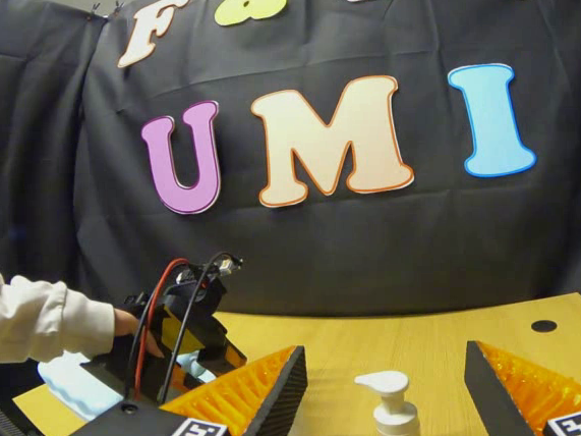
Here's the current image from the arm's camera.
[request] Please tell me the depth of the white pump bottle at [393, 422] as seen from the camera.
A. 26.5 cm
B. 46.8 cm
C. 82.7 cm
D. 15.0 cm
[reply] A.
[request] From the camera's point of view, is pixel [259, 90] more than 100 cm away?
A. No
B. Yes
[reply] A.
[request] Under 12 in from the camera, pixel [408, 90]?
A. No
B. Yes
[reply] A.
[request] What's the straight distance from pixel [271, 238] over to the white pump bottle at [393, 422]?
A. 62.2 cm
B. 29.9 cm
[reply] A.
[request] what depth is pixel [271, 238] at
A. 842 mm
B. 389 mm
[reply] A.
